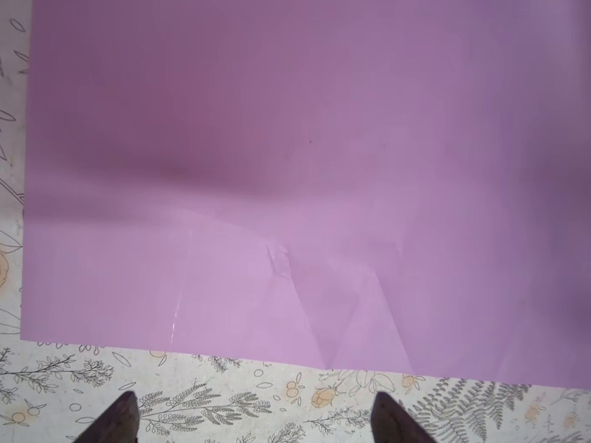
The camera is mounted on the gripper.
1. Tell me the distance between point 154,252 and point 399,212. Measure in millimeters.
155 mm
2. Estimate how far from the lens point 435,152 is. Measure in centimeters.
Estimated at 19.8 cm.
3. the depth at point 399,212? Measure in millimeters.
About 198 mm from the camera.
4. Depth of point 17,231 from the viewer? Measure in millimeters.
Around 127 mm.
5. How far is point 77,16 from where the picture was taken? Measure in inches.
4.8 in or so.
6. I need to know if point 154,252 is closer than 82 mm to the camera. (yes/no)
No
